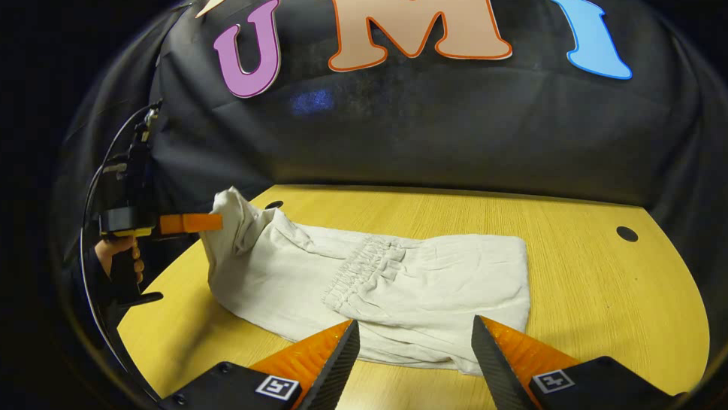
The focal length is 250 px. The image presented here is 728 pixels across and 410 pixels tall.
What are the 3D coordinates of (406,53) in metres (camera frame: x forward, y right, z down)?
(0.179, 0.029, -0.160)

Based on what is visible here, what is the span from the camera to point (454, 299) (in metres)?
0.11

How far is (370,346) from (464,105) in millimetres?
226

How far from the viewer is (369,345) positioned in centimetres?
10.7

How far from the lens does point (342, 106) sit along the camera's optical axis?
238mm

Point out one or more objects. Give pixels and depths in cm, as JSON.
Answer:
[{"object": "yellow wooden table", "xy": [605, 300], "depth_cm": 8.3}, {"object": "black cloth wall", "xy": [418, 128], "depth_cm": 22.5}]

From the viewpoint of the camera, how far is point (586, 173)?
169 millimetres

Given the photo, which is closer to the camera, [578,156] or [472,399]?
[472,399]

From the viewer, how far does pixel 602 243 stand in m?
0.12

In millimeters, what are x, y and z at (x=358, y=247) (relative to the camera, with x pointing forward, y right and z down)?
(156, -4, 32)

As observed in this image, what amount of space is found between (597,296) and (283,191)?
1.300 feet

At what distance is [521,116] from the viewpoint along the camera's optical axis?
173 mm

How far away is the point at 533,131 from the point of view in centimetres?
17.5

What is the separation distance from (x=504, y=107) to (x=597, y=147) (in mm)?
111

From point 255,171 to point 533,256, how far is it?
396mm

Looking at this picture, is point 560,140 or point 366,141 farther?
point 366,141

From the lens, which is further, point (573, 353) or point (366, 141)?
point (366, 141)

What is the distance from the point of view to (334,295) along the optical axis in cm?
13.5
